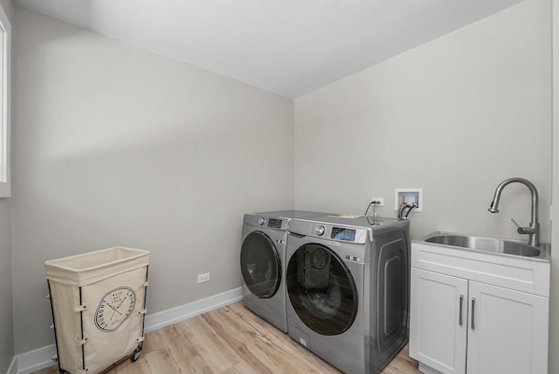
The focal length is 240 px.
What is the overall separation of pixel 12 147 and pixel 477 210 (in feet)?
9.86

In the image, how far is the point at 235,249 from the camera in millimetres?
2513

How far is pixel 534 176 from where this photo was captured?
4.68 feet

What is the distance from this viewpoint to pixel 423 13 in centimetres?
155

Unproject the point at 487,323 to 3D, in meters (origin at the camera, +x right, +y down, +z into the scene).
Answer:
(1.07, 0.70, 1.23)

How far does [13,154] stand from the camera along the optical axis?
5.06ft

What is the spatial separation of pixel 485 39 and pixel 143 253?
2720 millimetres

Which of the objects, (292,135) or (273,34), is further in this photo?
(292,135)

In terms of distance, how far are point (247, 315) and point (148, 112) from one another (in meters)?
1.95

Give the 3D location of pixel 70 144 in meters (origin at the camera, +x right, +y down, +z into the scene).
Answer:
(-1.43, -0.29, 1.71)

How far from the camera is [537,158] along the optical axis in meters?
1.42

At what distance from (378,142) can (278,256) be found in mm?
1327

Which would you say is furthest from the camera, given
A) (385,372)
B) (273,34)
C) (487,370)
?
(273,34)

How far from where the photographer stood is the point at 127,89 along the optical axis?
76.1 inches

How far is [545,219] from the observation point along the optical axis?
138cm

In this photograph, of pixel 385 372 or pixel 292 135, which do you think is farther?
pixel 292 135

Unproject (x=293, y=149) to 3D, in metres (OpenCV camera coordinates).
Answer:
(0.18, -0.46, 3.01)

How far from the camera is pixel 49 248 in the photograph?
164 cm

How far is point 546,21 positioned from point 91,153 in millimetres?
3013

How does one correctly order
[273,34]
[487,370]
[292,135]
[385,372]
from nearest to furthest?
[487,370] < [385,372] < [273,34] < [292,135]

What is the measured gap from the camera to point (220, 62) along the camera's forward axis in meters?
2.23

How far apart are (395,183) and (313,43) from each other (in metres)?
1.32
